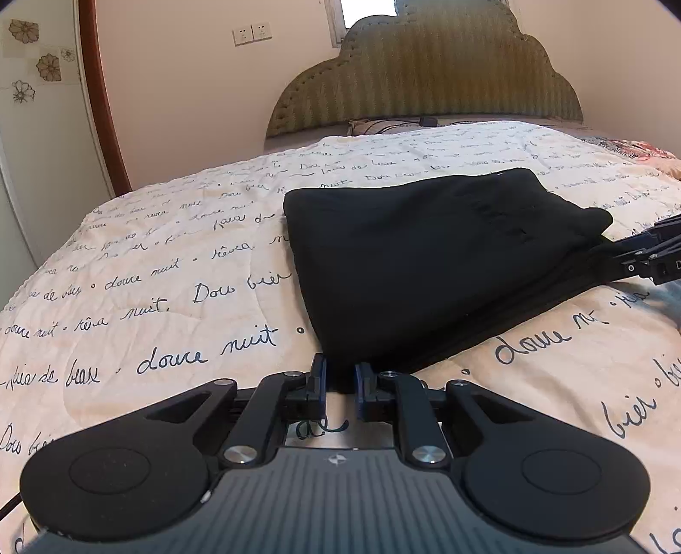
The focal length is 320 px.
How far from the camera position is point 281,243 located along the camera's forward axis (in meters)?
0.290

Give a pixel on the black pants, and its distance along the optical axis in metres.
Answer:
(426, 264), 0.188 metres

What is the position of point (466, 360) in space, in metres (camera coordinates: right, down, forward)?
(0.062, 0.040, 0.146)

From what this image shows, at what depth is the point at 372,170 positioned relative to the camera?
45.4 cm

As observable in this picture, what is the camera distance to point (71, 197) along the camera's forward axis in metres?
0.866

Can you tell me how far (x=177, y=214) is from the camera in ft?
1.353

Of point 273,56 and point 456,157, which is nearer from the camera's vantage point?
point 456,157

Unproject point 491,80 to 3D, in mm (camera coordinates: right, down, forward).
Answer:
(879, -1144, 1467)

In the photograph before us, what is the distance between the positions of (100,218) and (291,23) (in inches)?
51.00

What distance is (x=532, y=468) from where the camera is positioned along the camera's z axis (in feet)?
0.162

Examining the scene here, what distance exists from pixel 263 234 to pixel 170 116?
4.507ft

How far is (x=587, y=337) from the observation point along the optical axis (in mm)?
141

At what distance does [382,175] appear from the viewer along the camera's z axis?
427mm

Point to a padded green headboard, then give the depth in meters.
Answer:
[426,70], 1.373 meters

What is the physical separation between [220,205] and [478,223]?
1.058 feet

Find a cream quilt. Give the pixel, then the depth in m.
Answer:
(168, 264), 0.283 m

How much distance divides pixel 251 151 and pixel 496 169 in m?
1.281

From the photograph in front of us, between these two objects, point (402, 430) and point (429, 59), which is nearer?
point (402, 430)

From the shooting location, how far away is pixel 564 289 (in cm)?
17.2

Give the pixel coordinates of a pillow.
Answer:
(383,125)

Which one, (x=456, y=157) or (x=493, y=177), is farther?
(x=456, y=157)
